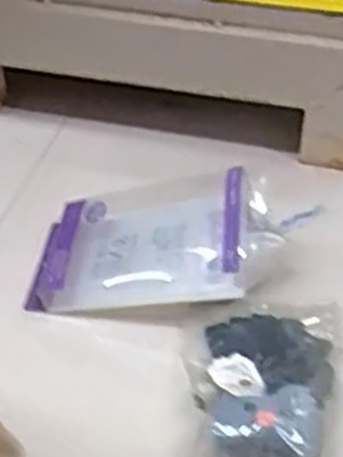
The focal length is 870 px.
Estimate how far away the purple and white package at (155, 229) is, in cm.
81.5
